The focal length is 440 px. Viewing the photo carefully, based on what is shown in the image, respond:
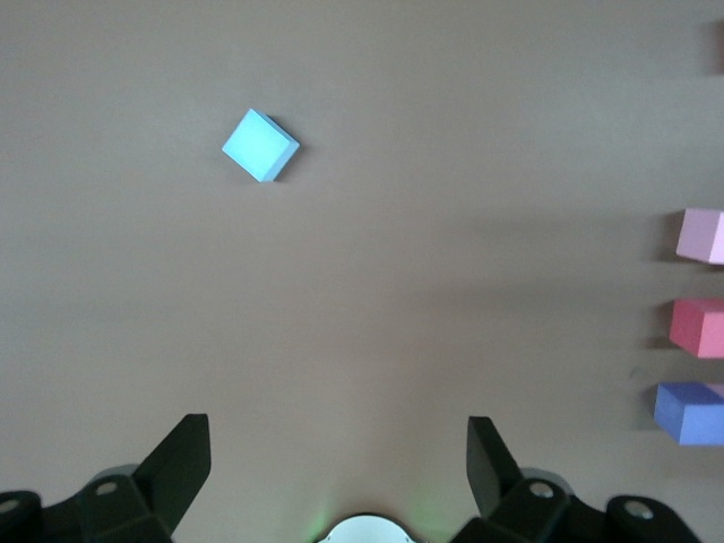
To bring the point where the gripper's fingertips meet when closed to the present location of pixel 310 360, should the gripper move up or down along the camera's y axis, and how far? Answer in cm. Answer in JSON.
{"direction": "down", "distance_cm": 6.1}

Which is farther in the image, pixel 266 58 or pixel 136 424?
pixel 136 424

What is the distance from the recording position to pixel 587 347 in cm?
61.8

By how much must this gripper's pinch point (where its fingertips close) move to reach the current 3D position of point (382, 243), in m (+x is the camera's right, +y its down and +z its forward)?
(0.034, -0.106, 0.432)

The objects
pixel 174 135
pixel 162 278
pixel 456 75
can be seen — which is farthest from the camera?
pixel 162 278

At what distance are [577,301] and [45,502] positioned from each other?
90.6 centimetres

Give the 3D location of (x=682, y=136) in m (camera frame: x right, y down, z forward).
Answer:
(0.396, -0.175, 0.543)

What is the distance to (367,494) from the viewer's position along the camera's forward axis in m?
0.70

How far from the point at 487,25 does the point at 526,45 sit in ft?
0.18

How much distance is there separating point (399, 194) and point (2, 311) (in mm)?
614

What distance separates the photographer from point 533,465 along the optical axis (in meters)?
0.67

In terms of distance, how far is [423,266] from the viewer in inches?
23.66

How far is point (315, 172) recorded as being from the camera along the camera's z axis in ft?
1.90

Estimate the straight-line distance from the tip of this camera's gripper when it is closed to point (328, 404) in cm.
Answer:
51.6

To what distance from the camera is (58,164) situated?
59.3cm

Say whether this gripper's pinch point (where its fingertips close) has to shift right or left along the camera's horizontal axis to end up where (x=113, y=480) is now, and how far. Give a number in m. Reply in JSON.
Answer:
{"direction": "left", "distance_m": 0.052}

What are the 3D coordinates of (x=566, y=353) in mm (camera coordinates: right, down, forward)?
(285, 110, 621)

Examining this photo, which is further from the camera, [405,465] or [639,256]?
[405,465]

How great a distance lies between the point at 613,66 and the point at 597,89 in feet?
0.10

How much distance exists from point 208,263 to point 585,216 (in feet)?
1.69

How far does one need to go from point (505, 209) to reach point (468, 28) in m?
0.23

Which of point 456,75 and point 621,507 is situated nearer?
point 621,507

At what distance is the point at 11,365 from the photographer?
2.203 feet

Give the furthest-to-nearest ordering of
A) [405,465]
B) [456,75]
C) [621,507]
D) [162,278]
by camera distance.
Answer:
[405,465], [162,278], [456,75], [621,507]

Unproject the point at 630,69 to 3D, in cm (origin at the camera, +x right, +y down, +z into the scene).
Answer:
(32.2, -25.1, 52.8)

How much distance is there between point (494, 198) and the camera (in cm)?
57.3

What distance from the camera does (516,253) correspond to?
0.59 meters
